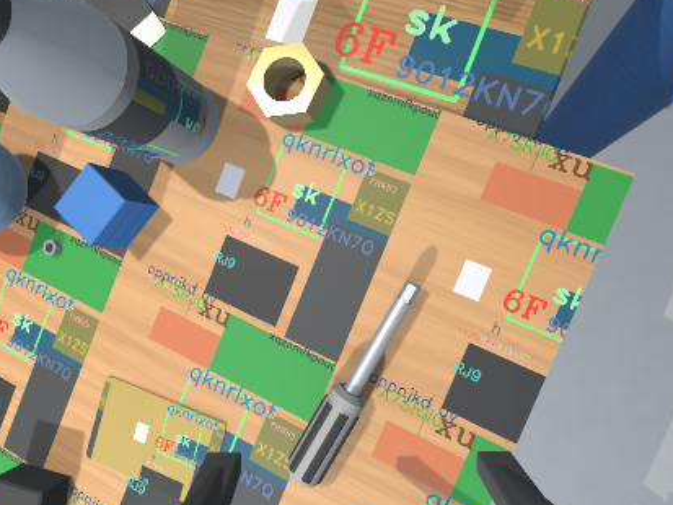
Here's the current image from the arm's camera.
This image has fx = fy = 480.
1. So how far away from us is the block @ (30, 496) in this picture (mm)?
283 millimetres.
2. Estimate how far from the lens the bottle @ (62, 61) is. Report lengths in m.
0.176 metres, roughly.
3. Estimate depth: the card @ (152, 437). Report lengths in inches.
The depth is 11.5 inches.
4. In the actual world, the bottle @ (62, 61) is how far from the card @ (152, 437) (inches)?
About 8.6 inches.
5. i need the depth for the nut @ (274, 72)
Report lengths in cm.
Around 26.7 centimetres.
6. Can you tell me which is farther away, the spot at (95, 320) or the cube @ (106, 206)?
Looks like the spot at (95, 320).
